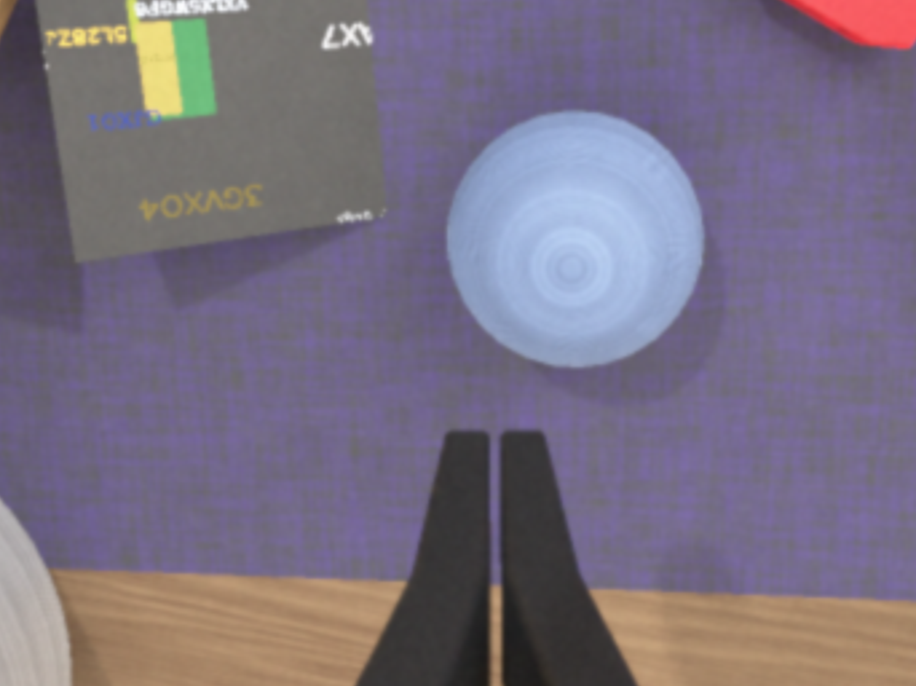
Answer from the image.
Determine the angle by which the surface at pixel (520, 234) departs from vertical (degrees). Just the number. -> 65
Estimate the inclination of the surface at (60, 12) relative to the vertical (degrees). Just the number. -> 60
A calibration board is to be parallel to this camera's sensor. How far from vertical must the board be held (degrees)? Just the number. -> 71
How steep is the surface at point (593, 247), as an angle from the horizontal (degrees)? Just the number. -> 12
